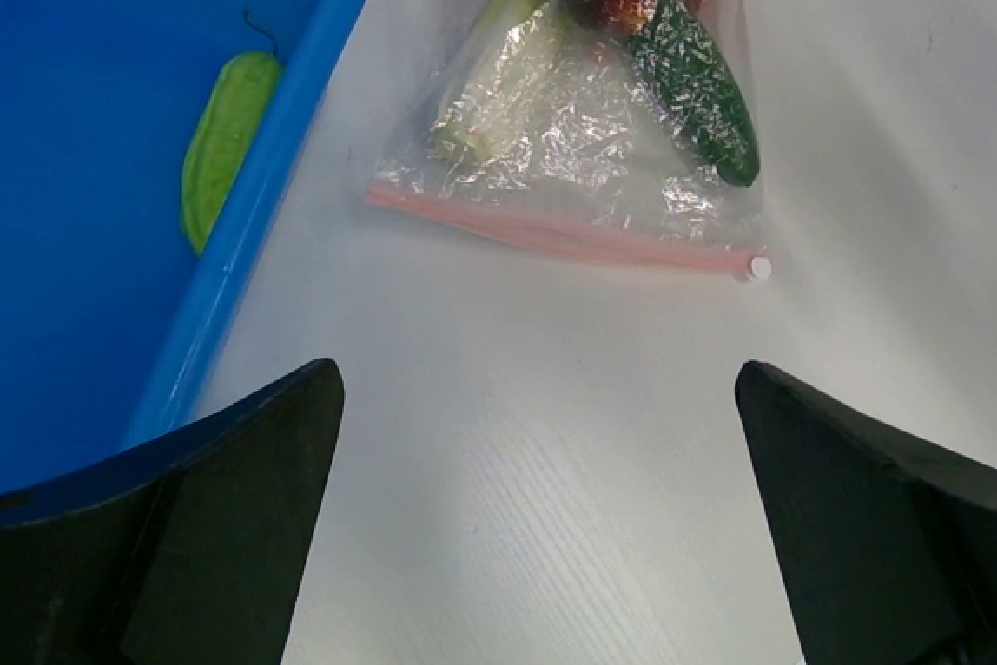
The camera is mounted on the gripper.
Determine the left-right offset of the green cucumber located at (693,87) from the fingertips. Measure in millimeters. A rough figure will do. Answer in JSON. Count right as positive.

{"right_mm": 89}

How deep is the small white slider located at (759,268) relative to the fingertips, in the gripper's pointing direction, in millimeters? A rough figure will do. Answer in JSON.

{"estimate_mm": 221}

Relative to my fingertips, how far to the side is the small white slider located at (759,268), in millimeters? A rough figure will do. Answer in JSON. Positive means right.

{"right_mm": 137}

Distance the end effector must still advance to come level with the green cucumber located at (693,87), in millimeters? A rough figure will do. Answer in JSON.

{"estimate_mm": 297}

